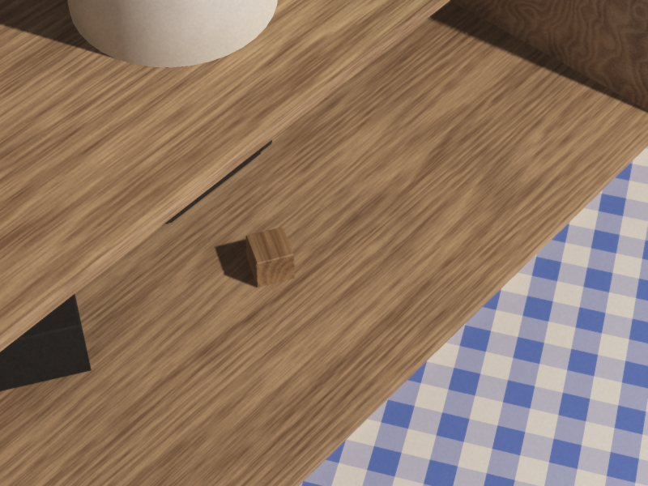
The camera depth at the block at column 270, row 257 is 60.2 centimeters.
The camera depth at point column 38, row 379 is 57.7 centimeters.
The camera depth at point column 313, row 376 is 58.3 centimeters.
The camera depth at point column 570, row 198 is 64.9 centimeters.
The camera depth at point column 545, row 93 is 69.5 centimeters.
The camera depth at point column 471, row 74 is 70.4 centimeters.
The depth of point column 552, row 335 is 60.4 centimeters.
